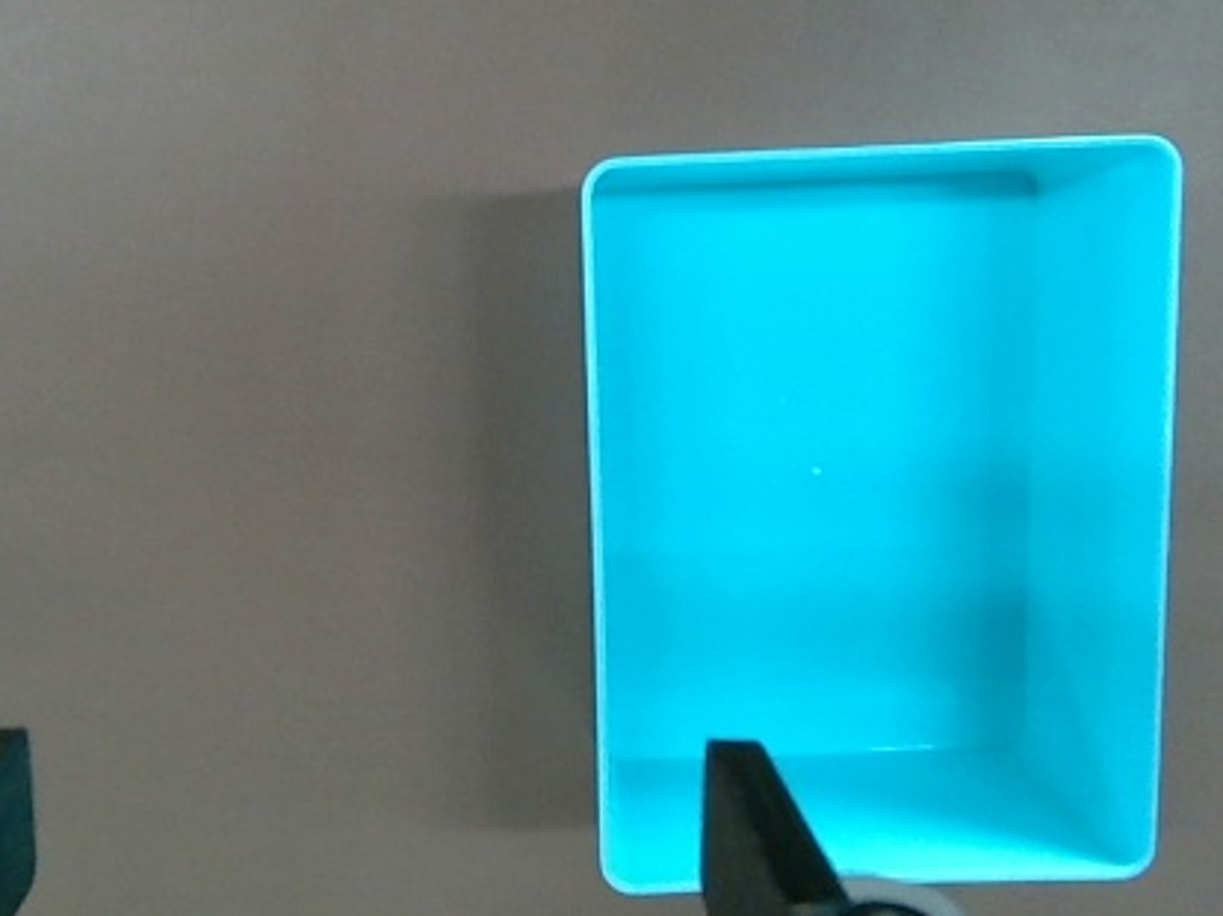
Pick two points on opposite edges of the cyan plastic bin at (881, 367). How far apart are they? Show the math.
Physical size ≈ 25.5 cm
Edge pixels: (594, 522), (1167, 506)
Apparent size = sqrt((1167 - 594)^2 + (522 - 506)^2) = 573 px
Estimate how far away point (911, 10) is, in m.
0.55
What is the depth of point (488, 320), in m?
0.58
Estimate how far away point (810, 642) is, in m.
0.59
